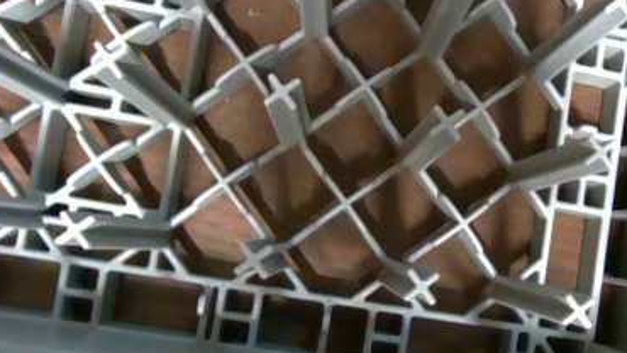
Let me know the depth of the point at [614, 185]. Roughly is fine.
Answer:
25 centimetres.
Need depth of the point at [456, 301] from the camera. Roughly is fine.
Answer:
25 centimetres.
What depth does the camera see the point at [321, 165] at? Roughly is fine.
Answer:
26 centimetres.
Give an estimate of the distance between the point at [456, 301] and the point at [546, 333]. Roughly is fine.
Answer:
4 centimetres.
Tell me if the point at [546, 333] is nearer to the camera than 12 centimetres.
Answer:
Nope.
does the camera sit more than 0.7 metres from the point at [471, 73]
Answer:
Nope.
